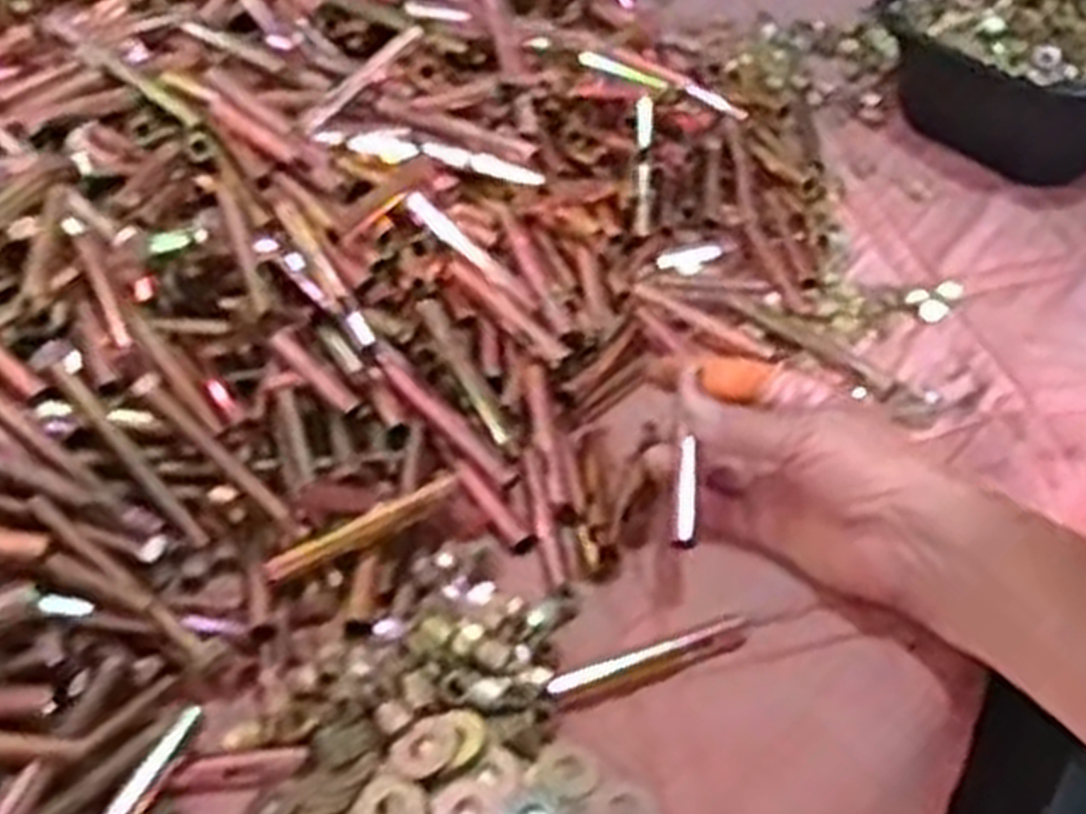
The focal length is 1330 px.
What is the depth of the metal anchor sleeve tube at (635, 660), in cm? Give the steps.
Edge pixels: (544, 695), (750, 625)
Physical size: about 8.6 cm
Apparent size = sqrt((750 - 544)^2 + (695 - 625)^2) = 218 px
Distance = focal length * physical size / apparent size = 1330 * 8.6 / 218 = 52.5 cm
